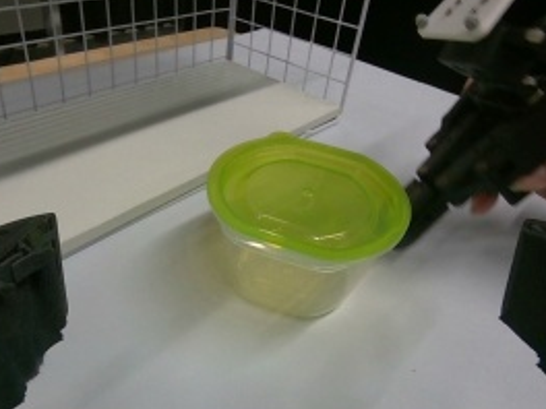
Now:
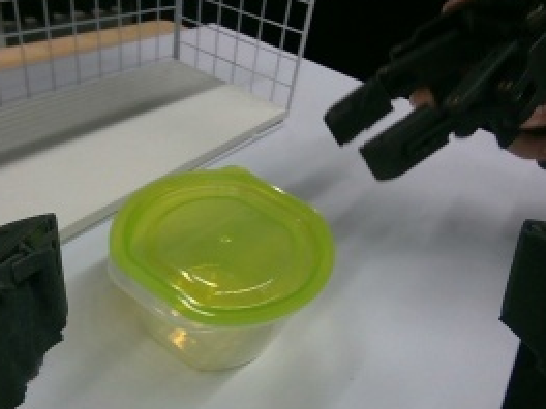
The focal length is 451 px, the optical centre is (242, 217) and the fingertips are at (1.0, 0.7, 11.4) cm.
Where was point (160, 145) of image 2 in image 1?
[214, 138]
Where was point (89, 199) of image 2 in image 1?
[148, 186]
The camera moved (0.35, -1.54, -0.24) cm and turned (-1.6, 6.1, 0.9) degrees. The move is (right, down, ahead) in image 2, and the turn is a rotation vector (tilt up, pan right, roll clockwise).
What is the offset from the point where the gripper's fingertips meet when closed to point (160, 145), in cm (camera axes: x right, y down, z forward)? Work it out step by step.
In image 1: (214, 138)
Lens distortion: small
Corrected for the turn = (214, 138) rotated by (1.6, -6.1, -0.9) degrees = (164, 125)
Disparity in y = 125 − 145 = -20 px
Pixels from centre = 125 − 217 = -92 px
Depth = (focal length × move down − pixels from centre × move ahead) ÷ disparity = (451 × (-1.54) − (-92) × (-0.24)) ÷ (-20) = (-694.54 − 22.08) ÷ (-20) = -716.62 ÷ (-20) = 35.8 cm
Right of the camera = (x − centre x) × depth ÷ focal length = (160 − 242) × 35.8 ÷ 451 = -6.5 cm
Down from the camera = (y − centre y) × depth ÷ focal length = (145 − 217) × 35.8 ÷ 451 = -5.7 cm
Offset = (right, down, depth) − fingertips = (-6.5, -5.7, 35.8) − (1.0, 0.7, 11.4) = (-7.5, -6.4, 24.4) cm
Between the fingers? no
